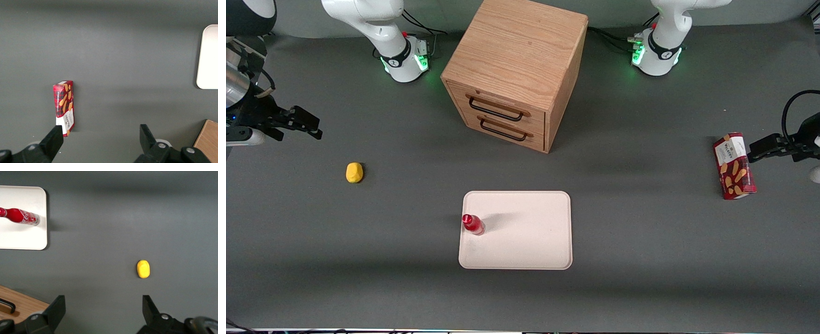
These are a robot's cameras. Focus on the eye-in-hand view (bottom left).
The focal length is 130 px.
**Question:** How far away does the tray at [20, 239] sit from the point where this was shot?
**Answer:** Approx. 57.3 cm

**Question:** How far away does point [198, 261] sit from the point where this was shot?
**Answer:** Approx. 58.7 cm

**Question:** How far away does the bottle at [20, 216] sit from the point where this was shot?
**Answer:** Approx. 45.1 cm

